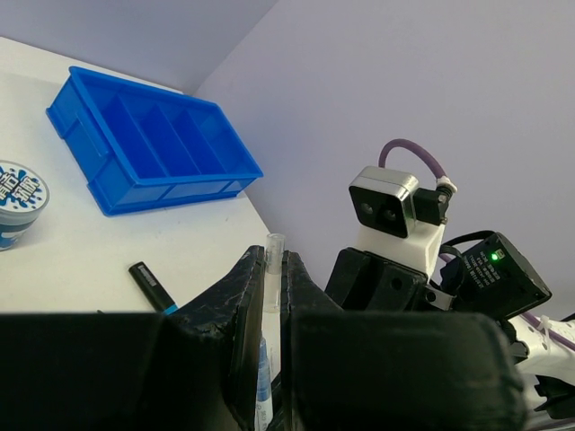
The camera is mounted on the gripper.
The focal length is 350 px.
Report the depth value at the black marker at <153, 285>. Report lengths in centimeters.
It's about 45.9 centimeters away.

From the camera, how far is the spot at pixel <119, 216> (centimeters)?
About 50.0 centimeters from the camera.

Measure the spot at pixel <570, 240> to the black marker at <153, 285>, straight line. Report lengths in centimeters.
About 69.4 centimeters apart.

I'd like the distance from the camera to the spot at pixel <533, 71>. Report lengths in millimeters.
Estimated at 608 millimeters.

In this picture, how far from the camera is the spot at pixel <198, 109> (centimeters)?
Roughly 73.3 centimeters from the viewpoint.

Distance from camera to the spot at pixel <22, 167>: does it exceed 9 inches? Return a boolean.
True

